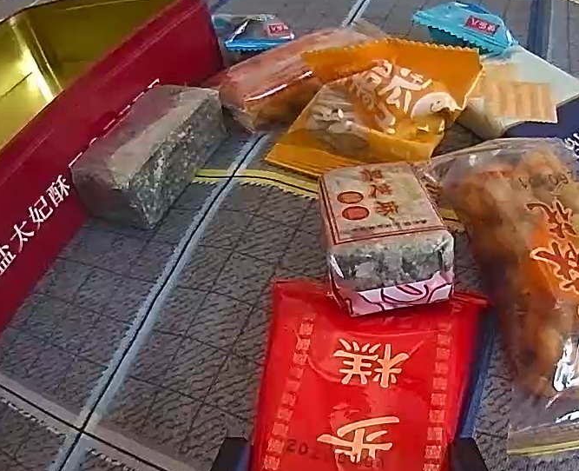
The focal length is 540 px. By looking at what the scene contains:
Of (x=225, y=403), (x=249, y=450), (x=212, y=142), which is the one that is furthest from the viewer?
(x=212, y=142)

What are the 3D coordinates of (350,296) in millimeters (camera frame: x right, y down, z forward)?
(15, 15, 134)

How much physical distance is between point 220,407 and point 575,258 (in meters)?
0.104

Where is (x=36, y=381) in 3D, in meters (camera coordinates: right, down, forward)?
(-0.087, 0.046, 0.162)

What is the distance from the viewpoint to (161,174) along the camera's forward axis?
195 mm

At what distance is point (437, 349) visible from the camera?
0.126m

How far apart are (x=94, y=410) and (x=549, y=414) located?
0.131 metres

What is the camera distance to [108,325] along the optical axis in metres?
0.172

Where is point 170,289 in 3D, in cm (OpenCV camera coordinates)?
(-4.0, 1.8, 17.7)

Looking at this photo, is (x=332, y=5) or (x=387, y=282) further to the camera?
(x=332, y=5)

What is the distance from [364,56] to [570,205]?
0.093 metres

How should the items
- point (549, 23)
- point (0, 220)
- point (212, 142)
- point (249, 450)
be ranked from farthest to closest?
point (549, 23) → point (212, 142) → point (0, 220) → point (249, 450)

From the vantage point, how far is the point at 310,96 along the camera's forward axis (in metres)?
0.226

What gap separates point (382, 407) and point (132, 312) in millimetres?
94

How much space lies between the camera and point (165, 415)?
14.4cm

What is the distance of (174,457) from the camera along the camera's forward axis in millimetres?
135

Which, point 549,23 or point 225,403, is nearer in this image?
point 225,403

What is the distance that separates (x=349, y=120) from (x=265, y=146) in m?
0.043

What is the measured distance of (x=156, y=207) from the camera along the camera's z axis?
0.198 metres

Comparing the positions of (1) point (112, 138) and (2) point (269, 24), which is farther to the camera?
(2) point (269, 24)

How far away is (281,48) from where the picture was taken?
24.4cm

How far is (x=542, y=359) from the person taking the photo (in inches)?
4.63

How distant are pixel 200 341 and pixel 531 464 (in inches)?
3.97
